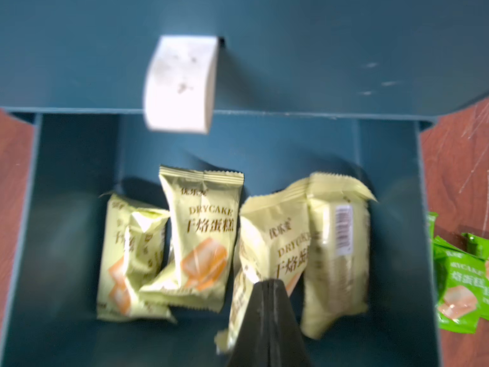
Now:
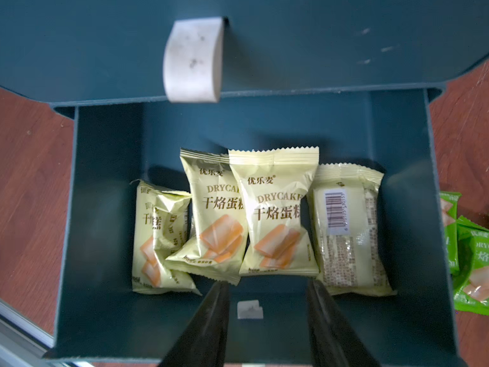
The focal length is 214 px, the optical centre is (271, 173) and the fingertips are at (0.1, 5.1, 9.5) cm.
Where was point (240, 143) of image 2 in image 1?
[225, 159]
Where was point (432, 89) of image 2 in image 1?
[424, 122]
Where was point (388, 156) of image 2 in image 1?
[376, 181]
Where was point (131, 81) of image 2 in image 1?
[104, 92]
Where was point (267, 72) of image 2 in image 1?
[262, 93]
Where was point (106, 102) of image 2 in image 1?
[74, 111]
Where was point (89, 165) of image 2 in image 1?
[52, 176]
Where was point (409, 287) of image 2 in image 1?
[393, 307]
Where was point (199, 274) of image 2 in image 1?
[178, 304]
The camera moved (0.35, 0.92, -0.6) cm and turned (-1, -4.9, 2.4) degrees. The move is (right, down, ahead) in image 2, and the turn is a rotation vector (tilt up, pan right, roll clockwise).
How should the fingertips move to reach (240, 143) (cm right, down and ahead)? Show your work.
In image 1: (225, 159)
Lens distortion: small, but non-square pixels can throw off triangulation
Depth ~ 16.3 cm
Right of the camera ~ -2.3 cm
Down from the camera ~ -2.1 cm
From the fingertips = (right, down, depth) - fingertips = (-2.3, -2.1, 16.3) - (0.1, 5.1, 9.5) = (-2.4, -7.2, 6.8) cm
If I closed now, would that point be between the fingertips? no
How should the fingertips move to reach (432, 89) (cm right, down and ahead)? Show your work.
In image 1: (424, 122)
Lens distortion: small
Corrected for the turn = (424, 122) rotated by (1, 4.9, -2.4) degrees = (452, 107)
Disparity in x = 452 - 432 = 20 px
Pixels from centre = 452 - 271 = 181 px
Depth = (focal length * move right - pixels from centre * move ahead) / disparity = (214 * 0.35 - 181 * (-0.6)) / 20 = (74.9 - (-108.6)) / 20 = 183.5 / 20 = 9.2 cm
Right of the camera ~ 7.0 cm
Down from the camera ~ -3.4 cm
From the fingertips = (right, down, depth) - fingertips = (7.0, -3.4, 9.2) - (0.1, 5.1, 9.5) = (6.9, -8.5, -0.3) cm
If I closed now, would that point be between the fingertips? no
